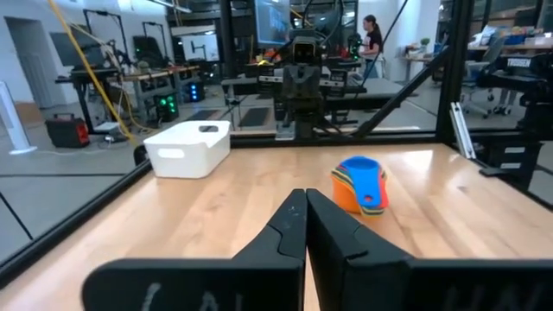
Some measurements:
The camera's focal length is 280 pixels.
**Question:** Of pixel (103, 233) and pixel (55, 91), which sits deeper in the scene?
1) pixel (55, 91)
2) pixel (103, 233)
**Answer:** 1

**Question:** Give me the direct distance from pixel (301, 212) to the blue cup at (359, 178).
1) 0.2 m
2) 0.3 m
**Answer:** 2

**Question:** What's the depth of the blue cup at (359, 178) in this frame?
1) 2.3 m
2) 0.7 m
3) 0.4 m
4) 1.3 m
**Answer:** 3

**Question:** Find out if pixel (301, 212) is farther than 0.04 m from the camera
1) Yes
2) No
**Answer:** 1

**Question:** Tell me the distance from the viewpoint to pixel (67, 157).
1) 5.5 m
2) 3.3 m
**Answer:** 2

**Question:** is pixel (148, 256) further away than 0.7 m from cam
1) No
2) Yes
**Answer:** 1

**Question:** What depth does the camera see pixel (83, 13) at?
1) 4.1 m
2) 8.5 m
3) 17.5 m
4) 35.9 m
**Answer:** 1

